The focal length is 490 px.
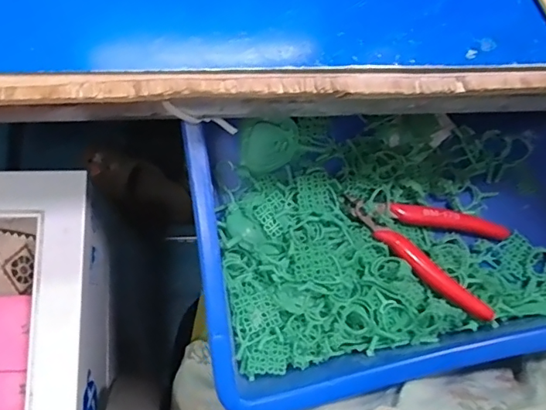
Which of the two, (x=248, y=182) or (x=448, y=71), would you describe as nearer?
(x=448, y=71)

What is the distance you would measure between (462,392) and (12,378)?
31.9 cm

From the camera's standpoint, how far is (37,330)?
1.172 feet

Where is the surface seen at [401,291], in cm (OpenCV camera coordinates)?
(8.6, 5.9, 35.9)

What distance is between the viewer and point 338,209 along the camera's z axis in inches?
14.83

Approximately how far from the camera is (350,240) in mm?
367

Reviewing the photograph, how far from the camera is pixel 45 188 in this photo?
1.237 ft

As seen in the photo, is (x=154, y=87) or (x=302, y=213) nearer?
(x=154, y=87)

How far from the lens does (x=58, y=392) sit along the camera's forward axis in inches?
13.91

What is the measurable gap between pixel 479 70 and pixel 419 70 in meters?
0.030

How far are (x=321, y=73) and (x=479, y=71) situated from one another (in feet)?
0.263

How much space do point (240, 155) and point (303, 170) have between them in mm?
48

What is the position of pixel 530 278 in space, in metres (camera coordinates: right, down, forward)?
(0.186, 0.053, 0.399)

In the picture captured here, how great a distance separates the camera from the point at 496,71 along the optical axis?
0.885 feet

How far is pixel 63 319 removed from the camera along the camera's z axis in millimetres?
362

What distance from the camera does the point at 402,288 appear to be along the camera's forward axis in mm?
360

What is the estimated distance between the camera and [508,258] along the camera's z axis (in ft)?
1.316

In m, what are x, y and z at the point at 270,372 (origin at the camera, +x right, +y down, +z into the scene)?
(-0.004, 0.112, 0.339)

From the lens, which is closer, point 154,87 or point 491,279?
point 154,87

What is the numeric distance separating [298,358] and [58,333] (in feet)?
0.590

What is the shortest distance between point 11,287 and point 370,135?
323mm
